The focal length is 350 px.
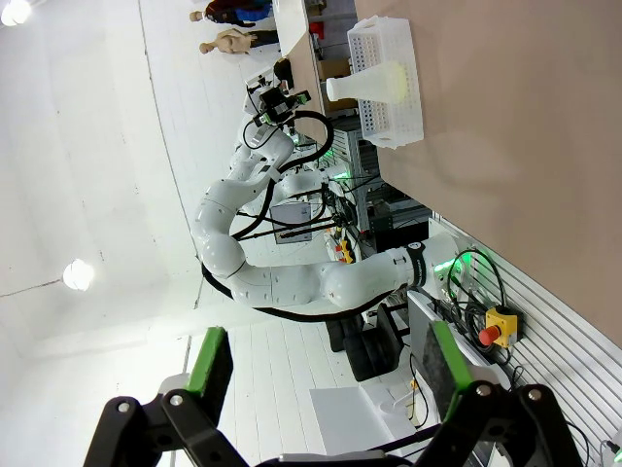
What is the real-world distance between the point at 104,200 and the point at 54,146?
1078 millimetres

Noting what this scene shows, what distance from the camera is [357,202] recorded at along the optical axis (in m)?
2.006

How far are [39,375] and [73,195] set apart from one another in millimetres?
2437

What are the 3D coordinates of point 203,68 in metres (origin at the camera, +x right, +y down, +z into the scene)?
(-1.371, -2.125, 3.923)

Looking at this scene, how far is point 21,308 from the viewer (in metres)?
3.959

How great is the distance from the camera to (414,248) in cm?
93.7

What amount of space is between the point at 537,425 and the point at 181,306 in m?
4.621

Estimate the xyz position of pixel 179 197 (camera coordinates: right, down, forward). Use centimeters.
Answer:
(-178.5, -55.1, 445.7)

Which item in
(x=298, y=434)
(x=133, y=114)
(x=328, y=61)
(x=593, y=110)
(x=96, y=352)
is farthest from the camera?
(x=133, y=114)

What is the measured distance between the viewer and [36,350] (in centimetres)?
352.6

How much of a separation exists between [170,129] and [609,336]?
4.636 m

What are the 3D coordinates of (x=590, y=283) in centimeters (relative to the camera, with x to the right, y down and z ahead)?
(35.0, 5.7, 34.4)

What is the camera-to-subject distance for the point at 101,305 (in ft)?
14.393

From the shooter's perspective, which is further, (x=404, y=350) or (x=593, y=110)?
(x=404, y=350)

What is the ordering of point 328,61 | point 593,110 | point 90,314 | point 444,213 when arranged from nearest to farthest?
point 593,110, point 444,213, point 328,61, point 90,314

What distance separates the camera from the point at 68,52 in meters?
3.333

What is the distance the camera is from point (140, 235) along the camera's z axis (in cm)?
450.0

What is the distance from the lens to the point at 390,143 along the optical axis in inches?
29.15

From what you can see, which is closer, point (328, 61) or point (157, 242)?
point (328, 61)

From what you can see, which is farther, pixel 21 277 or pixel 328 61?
pixel 21 277

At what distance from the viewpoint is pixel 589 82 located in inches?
10.83

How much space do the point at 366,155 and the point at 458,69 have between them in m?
1.536

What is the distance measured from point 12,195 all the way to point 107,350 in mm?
2672
